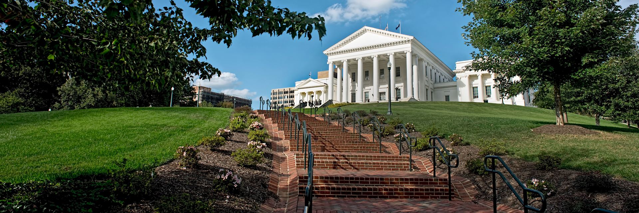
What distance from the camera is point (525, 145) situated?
31.7 feet

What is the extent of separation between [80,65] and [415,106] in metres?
29.3

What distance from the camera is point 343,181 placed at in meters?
6.48

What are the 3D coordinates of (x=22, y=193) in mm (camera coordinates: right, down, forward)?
(-3646, 1070, 3820)

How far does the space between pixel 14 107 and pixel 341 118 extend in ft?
103

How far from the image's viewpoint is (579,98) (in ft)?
71.6

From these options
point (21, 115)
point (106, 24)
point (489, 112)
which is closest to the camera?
point (106, 24)

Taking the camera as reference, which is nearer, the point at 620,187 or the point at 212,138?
the point at 620,187

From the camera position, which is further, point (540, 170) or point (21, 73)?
point (21, 73)

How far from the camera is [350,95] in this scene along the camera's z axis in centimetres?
5447

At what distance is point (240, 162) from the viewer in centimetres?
712

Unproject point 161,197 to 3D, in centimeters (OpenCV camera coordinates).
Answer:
(-216, 125, 424)

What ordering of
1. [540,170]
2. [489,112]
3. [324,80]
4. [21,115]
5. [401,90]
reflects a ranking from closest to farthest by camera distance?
[540,170], [21,115], [489,112], [401,90], [324,80]

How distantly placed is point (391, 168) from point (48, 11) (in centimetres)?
760

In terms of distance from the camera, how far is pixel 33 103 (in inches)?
1287

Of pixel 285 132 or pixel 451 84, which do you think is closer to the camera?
pixel 285 132

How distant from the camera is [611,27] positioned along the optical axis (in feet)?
36.3

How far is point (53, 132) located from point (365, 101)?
1850 inches

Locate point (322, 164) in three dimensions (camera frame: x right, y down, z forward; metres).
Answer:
(0.09, 1.48, 7.90)

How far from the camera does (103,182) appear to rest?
4.52 meters

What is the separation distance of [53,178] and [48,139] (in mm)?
4344

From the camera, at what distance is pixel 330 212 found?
492 cm

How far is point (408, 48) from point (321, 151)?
41.7 metres
